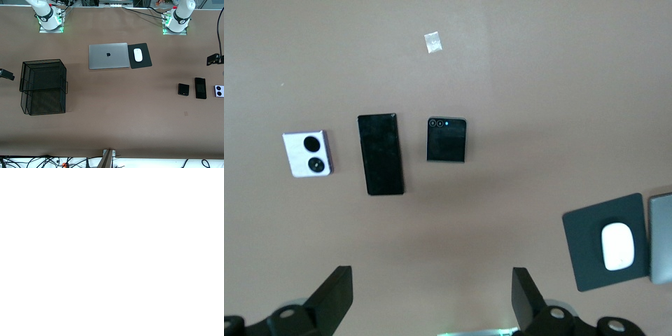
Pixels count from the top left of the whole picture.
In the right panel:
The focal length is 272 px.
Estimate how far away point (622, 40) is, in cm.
45.6
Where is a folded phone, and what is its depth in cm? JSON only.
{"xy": [447, 139], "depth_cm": 50.5}
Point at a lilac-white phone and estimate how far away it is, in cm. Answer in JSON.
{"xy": [307, 154], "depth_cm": 50.5}
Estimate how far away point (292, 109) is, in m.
0.497
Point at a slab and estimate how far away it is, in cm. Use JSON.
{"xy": [381, 154], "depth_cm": 51.0}
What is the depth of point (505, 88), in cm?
48.2
